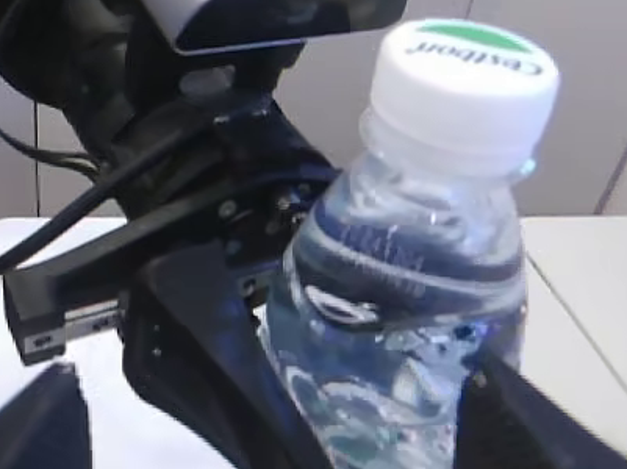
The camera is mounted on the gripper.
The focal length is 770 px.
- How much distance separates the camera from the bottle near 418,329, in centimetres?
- 19.1 centimetres
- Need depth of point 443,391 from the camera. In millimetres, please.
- 193 millimetres
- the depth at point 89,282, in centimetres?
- 23.7 centimetres
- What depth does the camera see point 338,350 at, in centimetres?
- 19.6 centimetres
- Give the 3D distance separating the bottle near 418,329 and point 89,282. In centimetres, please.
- 10.7 centimetres
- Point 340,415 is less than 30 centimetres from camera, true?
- Yes
